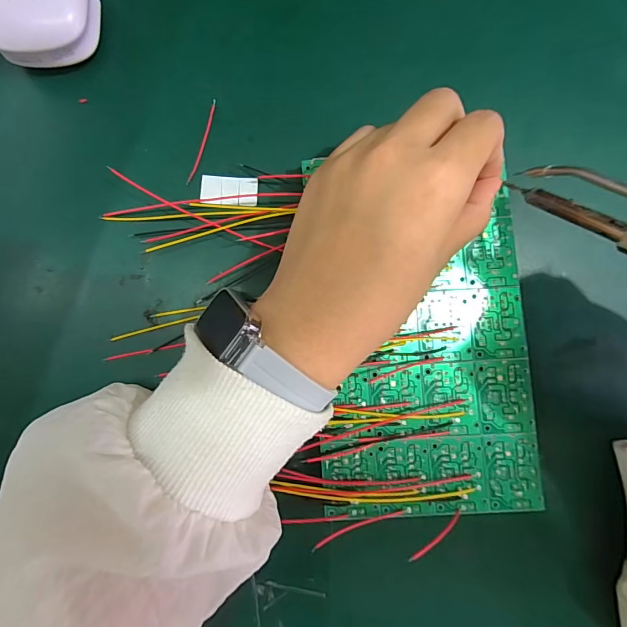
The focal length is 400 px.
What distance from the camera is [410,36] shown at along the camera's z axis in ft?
0.684

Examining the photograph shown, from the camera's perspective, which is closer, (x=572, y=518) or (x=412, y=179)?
(x=412, y=179)

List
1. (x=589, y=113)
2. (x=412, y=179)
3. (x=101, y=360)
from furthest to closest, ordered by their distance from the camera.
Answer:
(x=589, y=113), (x=101, y=360), (x=412, y=179)

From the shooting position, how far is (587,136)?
228mm

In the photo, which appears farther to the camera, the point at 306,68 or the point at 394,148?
the point at 306,68

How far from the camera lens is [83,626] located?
0.460ft

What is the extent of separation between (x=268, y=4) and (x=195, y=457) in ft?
0.770

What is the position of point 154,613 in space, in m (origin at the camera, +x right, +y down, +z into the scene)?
(-0.059, 0.109, 0.150)

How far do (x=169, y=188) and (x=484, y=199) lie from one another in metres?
0.154

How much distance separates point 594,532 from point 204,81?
307 mm

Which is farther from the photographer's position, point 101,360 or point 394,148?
point 101,360

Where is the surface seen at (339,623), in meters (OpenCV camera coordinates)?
(0.010, 0.150, 0.213)

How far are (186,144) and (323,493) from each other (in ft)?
0.622

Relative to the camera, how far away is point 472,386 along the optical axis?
20.6 cm

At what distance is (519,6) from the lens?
0.713ft

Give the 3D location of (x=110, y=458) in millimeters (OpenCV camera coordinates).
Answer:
(-74, 52, 141)

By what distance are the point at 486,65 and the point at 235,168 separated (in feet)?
0.484

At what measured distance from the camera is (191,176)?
20.0 cm

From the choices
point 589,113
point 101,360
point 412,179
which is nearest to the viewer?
point 412,179

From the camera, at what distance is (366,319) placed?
0.155m

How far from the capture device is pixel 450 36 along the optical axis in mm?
211

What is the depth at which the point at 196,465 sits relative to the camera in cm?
14.6

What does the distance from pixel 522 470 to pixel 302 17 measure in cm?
26.0
